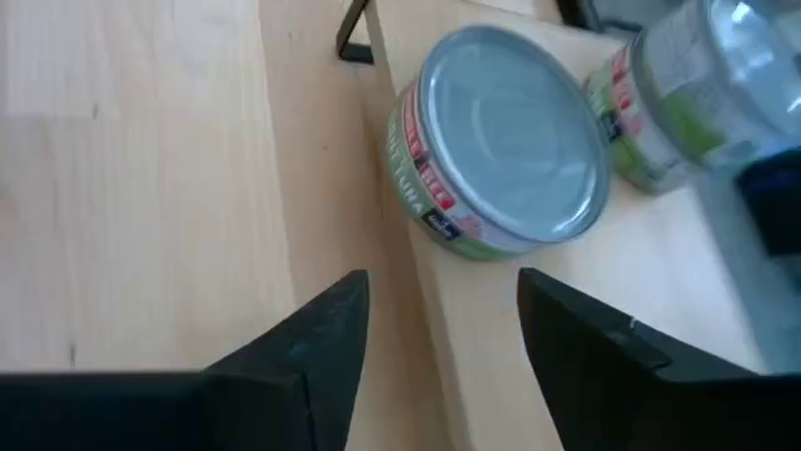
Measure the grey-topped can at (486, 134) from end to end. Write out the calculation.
Physical size ≈ 7.5 cm
Endpoints: (441, 43), (541, 245)
Size in the image = √((541 - 441)² + (245 - 43)²) = 225 px
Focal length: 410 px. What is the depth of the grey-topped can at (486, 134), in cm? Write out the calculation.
Distance = focal length · physical size / size in the image = 410 · 7.5 / 225 = 13.7 cm
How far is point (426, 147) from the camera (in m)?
0.13
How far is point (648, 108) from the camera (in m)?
0.18
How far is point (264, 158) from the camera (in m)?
0.18
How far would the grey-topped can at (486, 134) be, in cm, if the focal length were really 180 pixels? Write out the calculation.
Distance = focal length · physical size / size in the image = 180 · 7.5 / 225 = 6.0 cm
